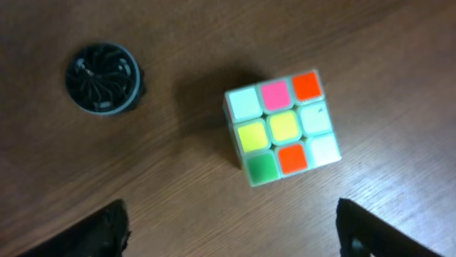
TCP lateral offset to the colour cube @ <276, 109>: right: 28 millimetres
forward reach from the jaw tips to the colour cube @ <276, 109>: 52 millimetres
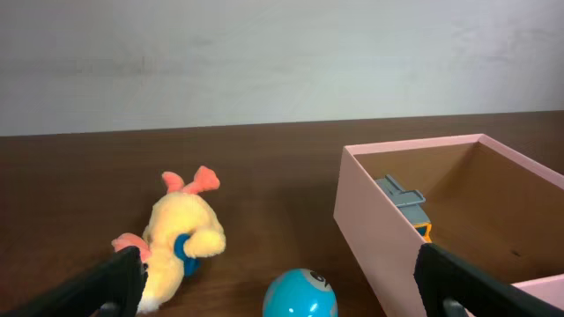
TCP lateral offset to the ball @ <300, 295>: right: 13 millimetres
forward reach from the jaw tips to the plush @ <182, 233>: 139 millimetres
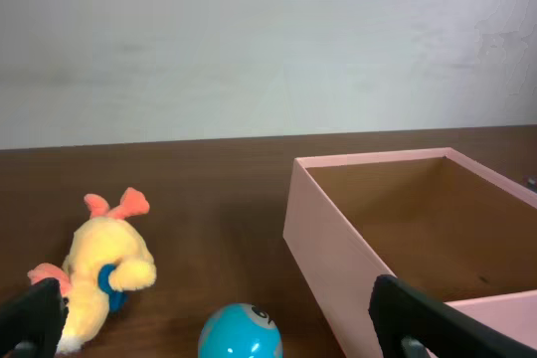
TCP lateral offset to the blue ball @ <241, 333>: right: 13 millimetres
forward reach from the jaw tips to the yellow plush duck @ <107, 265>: 137 millimetres
